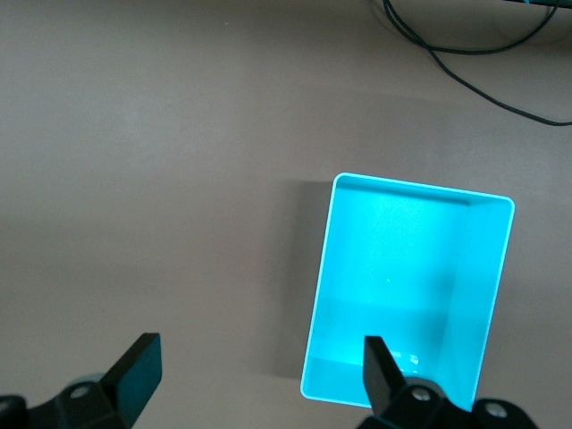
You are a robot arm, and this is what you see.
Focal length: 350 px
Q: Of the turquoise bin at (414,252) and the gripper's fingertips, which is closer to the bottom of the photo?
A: The gripper's fingertips
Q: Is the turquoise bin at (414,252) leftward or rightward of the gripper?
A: Right
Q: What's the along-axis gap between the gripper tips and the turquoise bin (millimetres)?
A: 379 mm
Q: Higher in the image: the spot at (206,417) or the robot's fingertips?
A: The robot's fingertips
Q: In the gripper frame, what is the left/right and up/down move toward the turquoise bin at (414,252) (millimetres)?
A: 214 mm right, then 42 mm down
